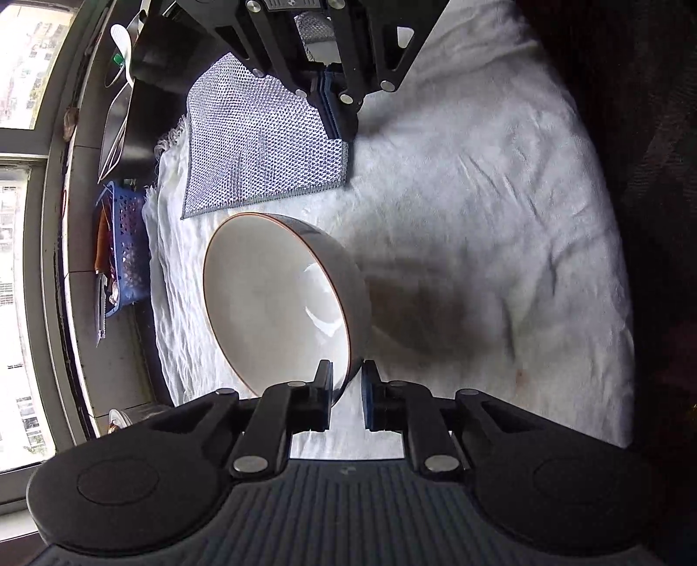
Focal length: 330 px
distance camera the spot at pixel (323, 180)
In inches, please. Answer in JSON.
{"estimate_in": 8.2}

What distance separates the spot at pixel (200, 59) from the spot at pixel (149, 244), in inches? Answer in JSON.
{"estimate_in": 9.1}

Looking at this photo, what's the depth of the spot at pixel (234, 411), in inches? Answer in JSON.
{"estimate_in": 3.3}

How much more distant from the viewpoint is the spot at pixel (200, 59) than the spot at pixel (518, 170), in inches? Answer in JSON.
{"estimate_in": 5.5}

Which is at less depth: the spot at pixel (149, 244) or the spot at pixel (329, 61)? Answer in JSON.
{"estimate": "spot at pixel (329, 61)"}

